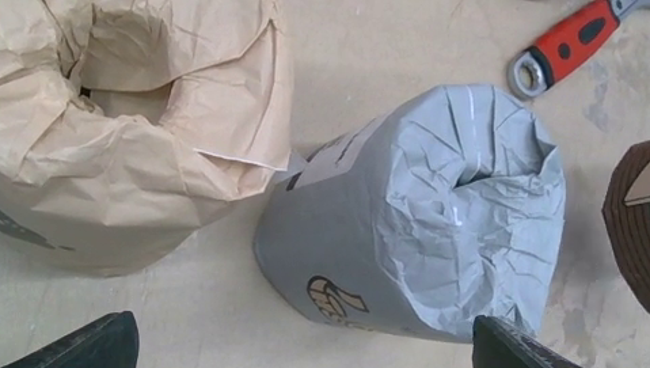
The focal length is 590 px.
Estimate the camera's range to point (x=599, y=194).
[A] 0.301 m
[B] 0.455 m
B
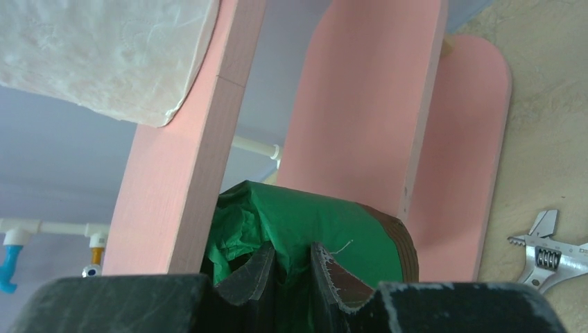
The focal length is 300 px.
Estimate the camera's range to point (x=514, y=195).
[A] 0.343 m
[B] 0.524 m
A
